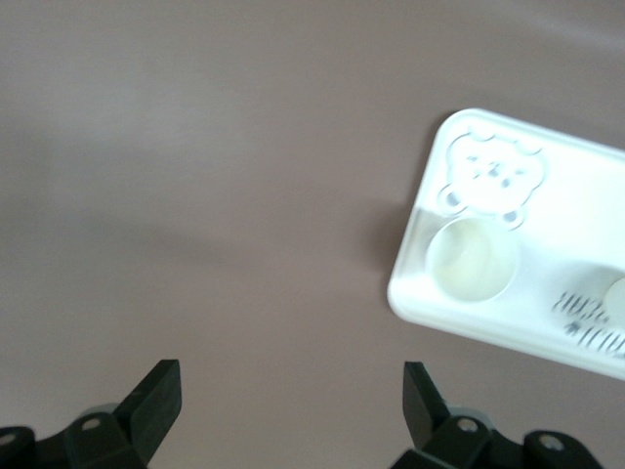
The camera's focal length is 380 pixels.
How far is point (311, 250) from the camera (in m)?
0.40
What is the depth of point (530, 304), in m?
0.40
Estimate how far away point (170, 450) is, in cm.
43.5
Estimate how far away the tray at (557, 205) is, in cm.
38.7
